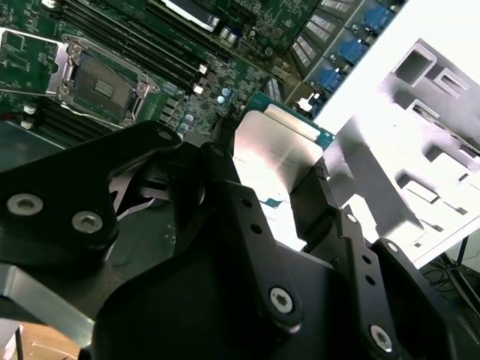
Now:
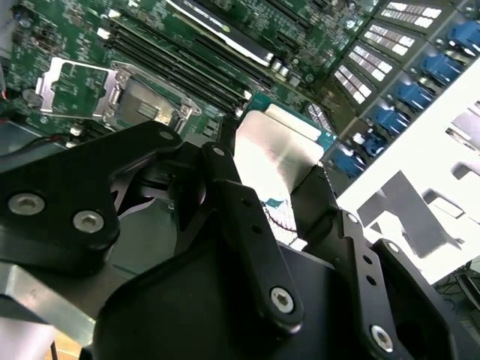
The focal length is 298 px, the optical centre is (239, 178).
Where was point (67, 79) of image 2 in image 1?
[19, 55]
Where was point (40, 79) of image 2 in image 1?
out of view
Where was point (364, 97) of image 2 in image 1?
[310, 60]
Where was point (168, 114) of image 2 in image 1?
[125, 91]
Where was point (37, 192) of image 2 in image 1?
on the gripper
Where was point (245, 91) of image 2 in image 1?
[201, 65]
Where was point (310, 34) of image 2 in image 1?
[267, 4]
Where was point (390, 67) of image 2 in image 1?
[334, 27]
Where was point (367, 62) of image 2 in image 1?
[319, 27]
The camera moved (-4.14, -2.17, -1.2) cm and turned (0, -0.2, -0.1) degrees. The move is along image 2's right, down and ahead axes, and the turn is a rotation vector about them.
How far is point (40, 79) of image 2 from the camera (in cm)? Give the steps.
In image 1: out of view, so can't triangulate
Depth ≈ 25.5 cm
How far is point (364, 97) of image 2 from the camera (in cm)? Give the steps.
In image 1: (310, 60)
Lens distortion: small
With the camera's turn undone = (310, 60) rotated by (0, 0.2, 0.1) degrees = (311, 60)
Shift in x = 311 − 364 = -53 px
Pixels from centre = 311 − 239 = 72 px
Depth = (focal length × move right − pixels from centre × move ahead) ÷ shift = (298 × (-4.14) − 72 × (-1.2)) ÷ (-53) = (-1233.72 − (-86.4)) ÷ (-53) = -1147.32 ÷ (-53) = 21.6 cm
